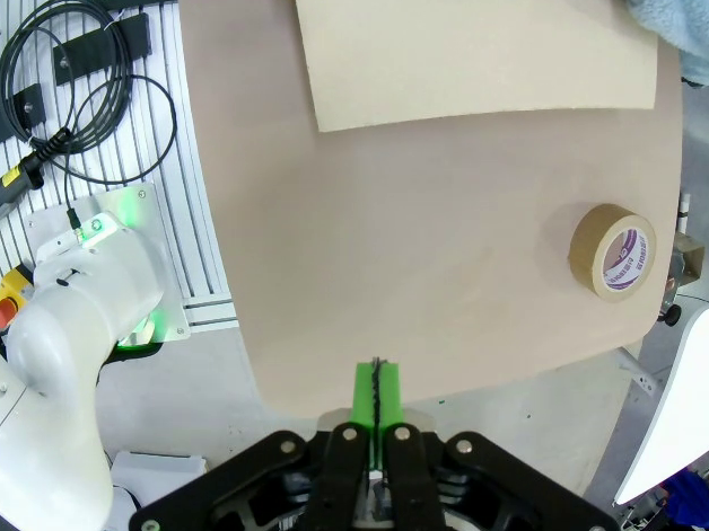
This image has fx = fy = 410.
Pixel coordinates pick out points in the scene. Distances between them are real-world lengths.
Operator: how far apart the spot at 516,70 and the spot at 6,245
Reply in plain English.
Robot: The vector from the spot at 516,70 to the spot at 6,245 has a length of 0.73 m.
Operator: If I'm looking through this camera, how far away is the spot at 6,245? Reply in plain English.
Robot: As far as I can tell, the spot at 6,245 is 0.48 m from the camera.
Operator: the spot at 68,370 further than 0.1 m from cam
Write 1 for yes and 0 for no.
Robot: 1
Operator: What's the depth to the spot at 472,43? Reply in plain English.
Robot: The spot at 472,43 is at a depth of 0.24 m.
